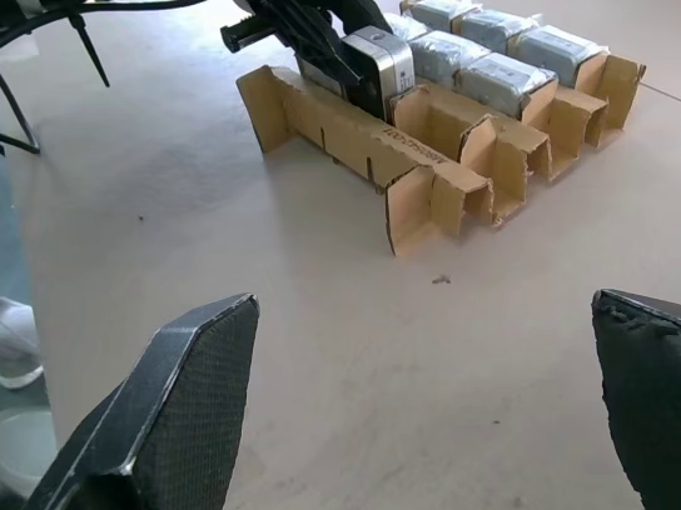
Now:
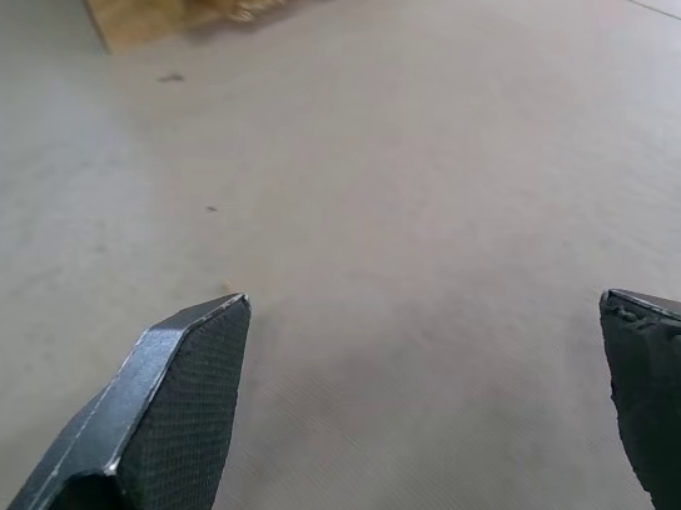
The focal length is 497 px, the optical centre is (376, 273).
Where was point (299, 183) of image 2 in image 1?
[556, 378]
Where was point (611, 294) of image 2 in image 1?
on the gripper
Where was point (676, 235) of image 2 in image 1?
out of view
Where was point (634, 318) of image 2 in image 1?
on the gripper
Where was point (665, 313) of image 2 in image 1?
on the gripper
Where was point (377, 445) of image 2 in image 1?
out of view
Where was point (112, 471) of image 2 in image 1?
on the gripper
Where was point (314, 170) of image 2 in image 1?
[566, 366]
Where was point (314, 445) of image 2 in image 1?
out of view
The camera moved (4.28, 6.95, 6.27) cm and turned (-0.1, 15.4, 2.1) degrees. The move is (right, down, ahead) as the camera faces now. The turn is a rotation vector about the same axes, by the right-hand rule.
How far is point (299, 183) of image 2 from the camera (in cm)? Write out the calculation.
Match in image 1: (556, 378)
Lens distortion: small
Without the rotation = (556, 378) rotated by (0.1, -15.4, -2.1) degrees = (419, 367)
Disparity in y = 367 - 183 = 184 px
Pixels from centre = 367 - 273 = 94 px
Depth = (focal length × move down - pixels from centre × move ahead) / disparity = (497 × 6.95 - 94 × 6.27) / 184 = (3454.15 - 589.38) / 184 = 2864.77 / 184 = 15.6 cm
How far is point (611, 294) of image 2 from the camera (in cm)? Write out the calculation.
Match in image 1: it moves with the camera, so can't triangulate
Estimated depth ≈ 9.4 cm
